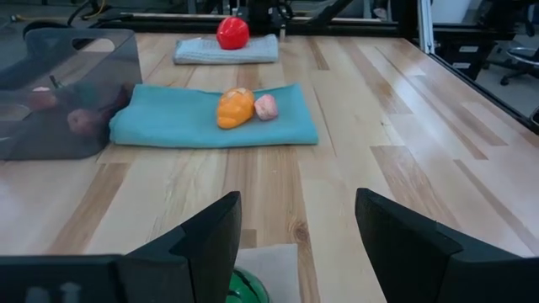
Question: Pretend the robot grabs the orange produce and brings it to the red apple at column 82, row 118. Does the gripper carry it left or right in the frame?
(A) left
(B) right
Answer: A

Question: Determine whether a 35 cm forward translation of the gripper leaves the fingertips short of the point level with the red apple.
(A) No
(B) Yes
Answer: A

